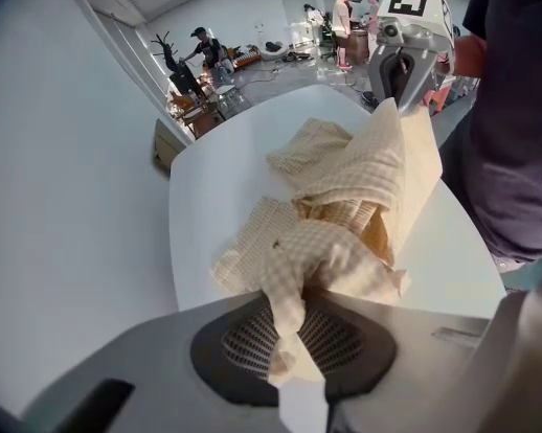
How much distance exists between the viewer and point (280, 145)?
0.355m

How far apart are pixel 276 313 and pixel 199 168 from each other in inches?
16.95

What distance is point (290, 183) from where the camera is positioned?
31.0cm

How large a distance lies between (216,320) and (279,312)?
0.154ft

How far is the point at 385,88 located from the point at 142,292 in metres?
0.577

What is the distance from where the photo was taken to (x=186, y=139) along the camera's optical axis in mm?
1387

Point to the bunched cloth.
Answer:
(299, 263)

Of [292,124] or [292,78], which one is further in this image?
[292,78]

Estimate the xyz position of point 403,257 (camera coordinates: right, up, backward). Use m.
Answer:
(0.212, -0.068, -0.202)

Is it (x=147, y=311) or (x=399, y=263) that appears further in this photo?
(x=147, y=311)

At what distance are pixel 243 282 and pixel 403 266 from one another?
269 millimetres

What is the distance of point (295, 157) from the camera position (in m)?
0.331

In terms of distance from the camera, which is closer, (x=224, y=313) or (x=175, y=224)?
(x=224, y=313)

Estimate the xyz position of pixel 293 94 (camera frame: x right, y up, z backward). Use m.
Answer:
(0.070, 0.410, -0.446)

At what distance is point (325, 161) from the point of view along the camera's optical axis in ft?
1.000

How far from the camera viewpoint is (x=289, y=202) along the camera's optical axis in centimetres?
29.1

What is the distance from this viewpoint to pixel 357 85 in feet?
6.432

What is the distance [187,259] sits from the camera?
0.323 meters
